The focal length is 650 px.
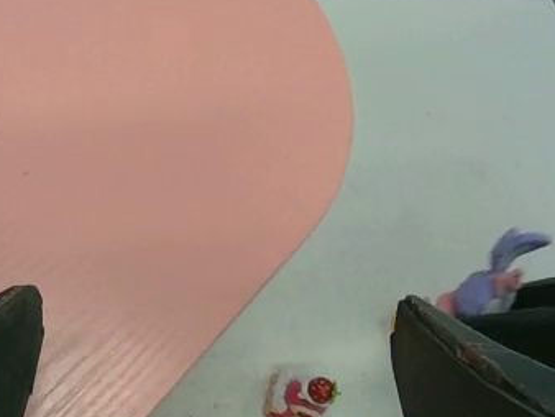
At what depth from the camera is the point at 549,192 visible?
77.2 cm

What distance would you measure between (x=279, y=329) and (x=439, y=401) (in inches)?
18.90

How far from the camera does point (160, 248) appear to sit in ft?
0.660

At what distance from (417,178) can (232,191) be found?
525mm

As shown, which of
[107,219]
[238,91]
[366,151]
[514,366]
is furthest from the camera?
[366,151]

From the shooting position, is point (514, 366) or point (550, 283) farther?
point (550, 283)

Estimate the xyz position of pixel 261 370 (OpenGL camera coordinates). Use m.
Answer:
(-0.014, -0.143, -0.568)

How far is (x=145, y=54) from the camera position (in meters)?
0.223

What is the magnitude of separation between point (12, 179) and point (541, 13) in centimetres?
87.0

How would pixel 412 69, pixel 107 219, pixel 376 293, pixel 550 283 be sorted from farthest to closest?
1. pixel 412 69
2. pixel 376 293
3. pixel 550 283
4. pixel 107 219

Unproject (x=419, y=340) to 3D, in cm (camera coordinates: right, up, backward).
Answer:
(2.8, -2.6, -12.9)

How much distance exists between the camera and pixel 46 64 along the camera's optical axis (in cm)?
20.7

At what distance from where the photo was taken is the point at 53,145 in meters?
0.199

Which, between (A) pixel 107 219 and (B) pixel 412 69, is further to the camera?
(B) pixel 412 69

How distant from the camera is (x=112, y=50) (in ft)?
0.718

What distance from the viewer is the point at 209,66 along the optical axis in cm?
23.2

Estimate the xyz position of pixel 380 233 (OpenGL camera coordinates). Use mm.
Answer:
(104, -26, -669)

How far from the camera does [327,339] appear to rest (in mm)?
602

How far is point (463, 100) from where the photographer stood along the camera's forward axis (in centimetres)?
78.4

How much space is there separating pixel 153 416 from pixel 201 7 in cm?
38.0
